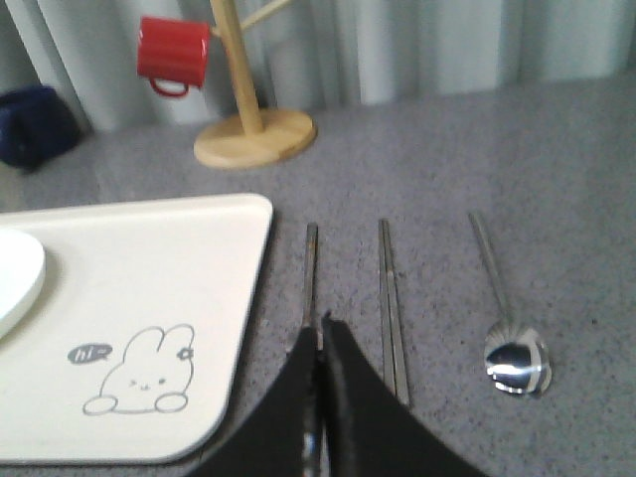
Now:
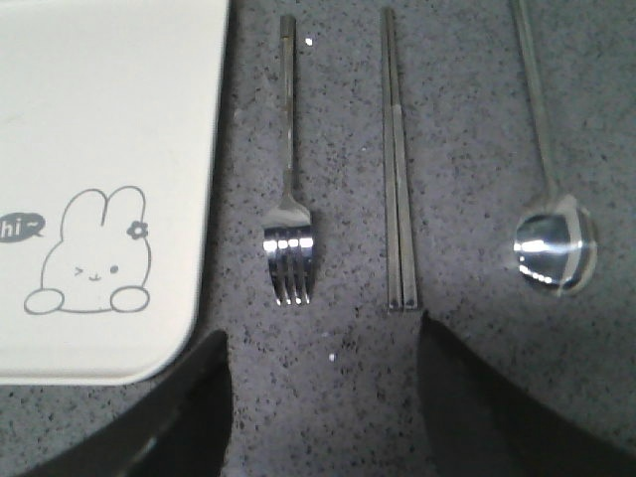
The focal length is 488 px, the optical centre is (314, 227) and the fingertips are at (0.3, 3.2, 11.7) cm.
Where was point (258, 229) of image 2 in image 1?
[281, 352]
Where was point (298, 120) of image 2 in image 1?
[317, 282]
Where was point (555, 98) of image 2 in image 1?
[507, 269]
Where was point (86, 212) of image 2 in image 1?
[147, 342]
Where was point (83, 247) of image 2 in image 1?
[140, 366]
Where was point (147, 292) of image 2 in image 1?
[186, 397]
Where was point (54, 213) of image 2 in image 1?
[120, 343]
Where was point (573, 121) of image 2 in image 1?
[523, 282]
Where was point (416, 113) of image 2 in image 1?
[405, 278]
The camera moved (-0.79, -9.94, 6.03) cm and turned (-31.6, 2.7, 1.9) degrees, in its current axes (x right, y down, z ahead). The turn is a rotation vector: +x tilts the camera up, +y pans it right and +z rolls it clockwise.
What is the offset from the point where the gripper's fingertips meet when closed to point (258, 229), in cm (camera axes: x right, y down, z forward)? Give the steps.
Same point in image 1: (281, 352)
Lens distortion: small
Corrected for the turn = (281, 352) rotated by (31.6, -2.7, -1.9) degrees = (256, 77)
Shift in y = 77 - 229 = -152 px
Pixels from centre = 77 - 227 = -150 px
Depth = (focal length × move down - pixels from centre × move ahead) / shift = (488 × (-9.94) - (-150) × 6.03) / (-152) = (-4850.72 - (-904.5)) / (-152) = -3946.22 / (-152) = 26.0 cm
Right of the camera = (x - centre x) × depth / focal length = (258 - 314) × 26.0 / 488 = -3.0 cm
Down from the camera = (y - centre y) × depth / focal length = (229 - 227) × 26.0 / 488 = 0.1 cm
Offset = (right, down, depth) - fingertips = (-3.0, 0.1, 26.0) - (0.3, 3.2, 11.7) = (-3.3, -3.1, 14.3) cm
Is that point where the fingertips would close? no
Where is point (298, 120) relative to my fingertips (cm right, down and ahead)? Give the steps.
Same point in image 1: (317, 282)
Lens distortion: small
Corrected for the turn = (317, 282) rotated by (31.6, -2.7, -1.9) degrees = (290, -2)
Shift in y = -2 - 120 = -122 px
Pixels from centre = -2 - 227 = -229 px
Depth = (focal length × move down - pixels from centre × move ahead) / shift = (488 × (-9.94) - (-229) × 6.03) / (-122) = (-4850.72 - (-1380.87)) / (-122) = -3469.85 / (-122) = 28.4 cm
Right of the camera = (x - centre x) × depth / focal length = (298 - 314) × 28.4 / 488 = -0.9 cm
Down from the camera = (y - centre y) × depth / focal length = (120 - 227) × 28.4 / 488 = -6.2 cm
Offset = (right, down, depth) - fingertips = (-0.9, -6.2, 28.4) - (0.3, 3.2, 11.7) = (-1.2, -9.4, 16.7) cm
Is that point where the fingertips would close? no
